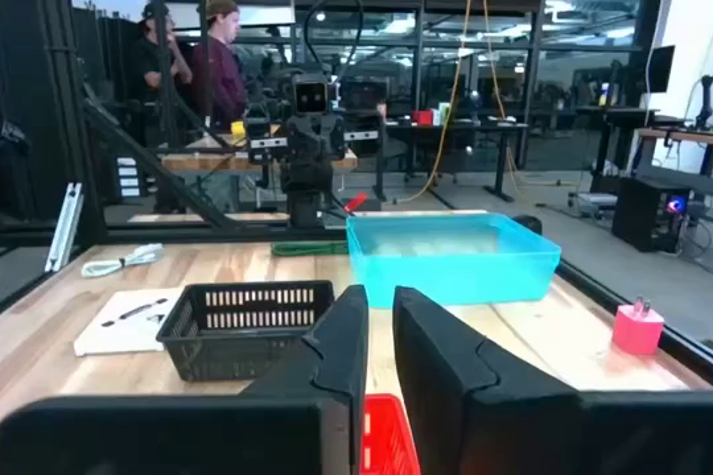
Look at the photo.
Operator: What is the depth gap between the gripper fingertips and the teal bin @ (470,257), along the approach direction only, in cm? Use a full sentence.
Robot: In the pointing direction, the distance still to close between the jaws and the teal bin @ (470,257) is 37.6 centimeters.
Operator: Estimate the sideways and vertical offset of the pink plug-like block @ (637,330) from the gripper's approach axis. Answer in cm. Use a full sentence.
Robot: Aligning the claw with the pink plug-like block @ (637,330) in the gripper's own frame takes 28.2 centimeters right and 18.4 centimeters down.
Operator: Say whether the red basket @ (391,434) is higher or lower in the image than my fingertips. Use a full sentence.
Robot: In the image, the red basket @ (391,434) appears lower than the fingertips.
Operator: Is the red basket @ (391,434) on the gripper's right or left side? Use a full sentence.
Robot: Relative to the end effector, the red basket @ (391,434) falls on the right.
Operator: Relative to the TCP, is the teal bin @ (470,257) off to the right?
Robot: yep
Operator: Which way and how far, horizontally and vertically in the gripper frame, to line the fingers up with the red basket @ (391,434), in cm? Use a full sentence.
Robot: To line the gripper up with the red basket @ (391,434) in its own frame, it should move 2.0 centimeters right and 16.7 centimeters down.
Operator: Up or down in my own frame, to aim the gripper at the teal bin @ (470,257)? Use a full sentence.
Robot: To aim directly at the teal bin @ (470,257), the end effector must shift, in its own frame, down.
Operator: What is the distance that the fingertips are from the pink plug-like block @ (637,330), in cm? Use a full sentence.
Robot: Measured from the fingertips, the pink plug-like block @ (637,330) is 43.3 centimeters away.
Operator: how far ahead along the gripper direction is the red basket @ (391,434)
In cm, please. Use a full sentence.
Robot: The forward offset of the red basket @ (391,434) from the gripper's fingertips along the gripper's axis is 12.3 centimeters.
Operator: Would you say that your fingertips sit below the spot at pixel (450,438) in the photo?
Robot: Nope.
